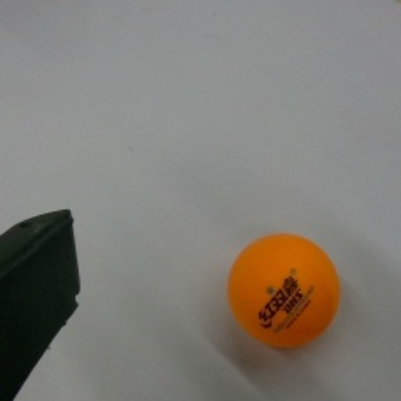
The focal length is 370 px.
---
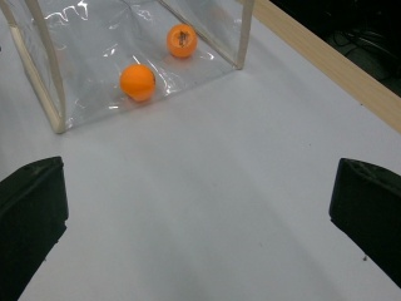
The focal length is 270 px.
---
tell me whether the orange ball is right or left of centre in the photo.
left
